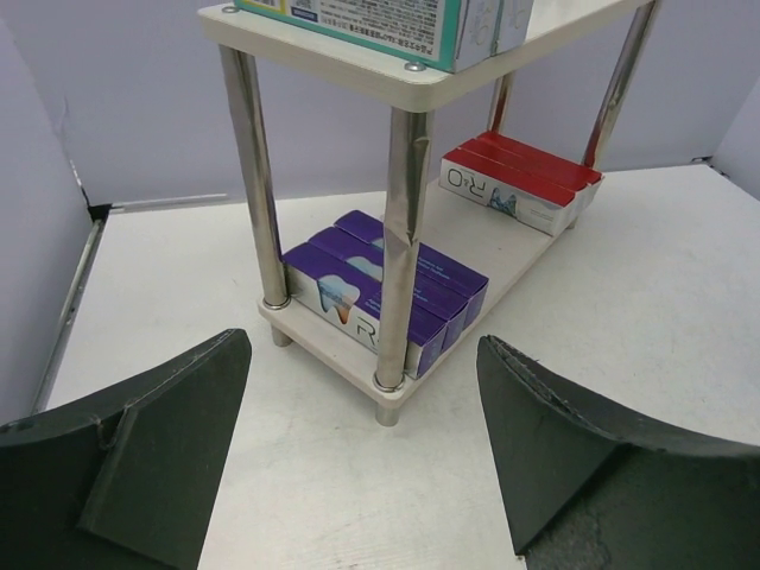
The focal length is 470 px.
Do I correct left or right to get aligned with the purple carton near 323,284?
left

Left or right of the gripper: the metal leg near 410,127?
right

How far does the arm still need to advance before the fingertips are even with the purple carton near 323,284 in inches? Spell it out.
eight inches

